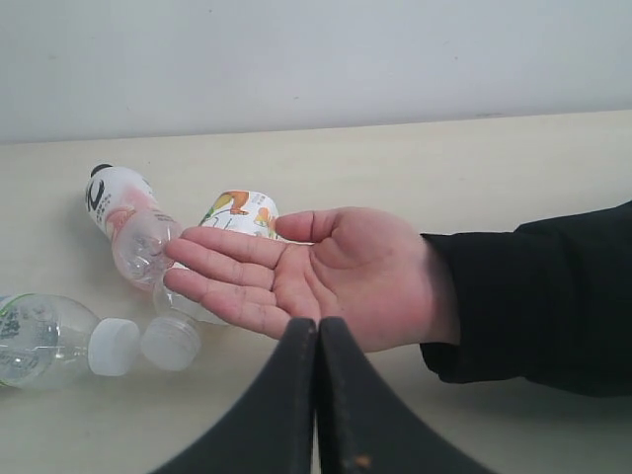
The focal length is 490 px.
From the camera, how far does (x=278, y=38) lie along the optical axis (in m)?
0.599

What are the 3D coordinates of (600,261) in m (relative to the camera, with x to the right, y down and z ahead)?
(0.137, 0.021, 0.235)

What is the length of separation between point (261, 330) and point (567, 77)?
54.7 centimetres

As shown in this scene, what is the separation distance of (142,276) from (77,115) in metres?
0.394

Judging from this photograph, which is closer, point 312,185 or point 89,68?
point 312,185

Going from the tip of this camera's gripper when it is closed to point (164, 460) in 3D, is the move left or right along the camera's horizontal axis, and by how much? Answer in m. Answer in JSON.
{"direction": "left", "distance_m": 0.100}

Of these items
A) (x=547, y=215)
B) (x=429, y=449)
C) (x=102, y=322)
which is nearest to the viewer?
(x=429, y=449)

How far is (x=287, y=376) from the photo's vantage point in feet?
0.288

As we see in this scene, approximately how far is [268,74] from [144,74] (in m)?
0.165

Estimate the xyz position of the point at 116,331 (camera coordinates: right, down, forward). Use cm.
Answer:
(-14.1, 8.1, 34.8)

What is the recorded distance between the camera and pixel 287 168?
1.962 feet

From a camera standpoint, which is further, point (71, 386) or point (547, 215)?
point (547, 215)

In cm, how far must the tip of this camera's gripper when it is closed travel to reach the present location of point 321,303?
13.3

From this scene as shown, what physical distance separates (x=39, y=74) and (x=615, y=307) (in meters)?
0.711

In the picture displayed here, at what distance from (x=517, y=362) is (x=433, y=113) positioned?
46.8 cm

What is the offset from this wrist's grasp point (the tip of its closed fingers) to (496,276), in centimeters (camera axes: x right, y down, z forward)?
(8.8, -0.5, 12.1)

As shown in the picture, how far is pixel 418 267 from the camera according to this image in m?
0.251

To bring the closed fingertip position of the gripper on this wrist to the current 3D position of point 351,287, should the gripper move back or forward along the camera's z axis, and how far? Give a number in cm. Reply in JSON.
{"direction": "forward", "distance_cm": 13.4}

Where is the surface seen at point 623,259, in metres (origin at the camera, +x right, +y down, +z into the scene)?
(0.147, 0.020, 0.234)

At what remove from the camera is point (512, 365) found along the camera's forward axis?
243 mm

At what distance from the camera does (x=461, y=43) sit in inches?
23.11

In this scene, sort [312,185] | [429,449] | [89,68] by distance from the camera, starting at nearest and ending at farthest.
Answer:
[429,449]
[312,185]
[89,68]

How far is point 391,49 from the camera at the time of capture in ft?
1.963

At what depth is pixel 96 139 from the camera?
72.7 centimetres

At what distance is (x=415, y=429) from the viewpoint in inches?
2.84

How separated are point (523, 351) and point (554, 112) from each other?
0.499 meters

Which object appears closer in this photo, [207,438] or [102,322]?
[207,438]
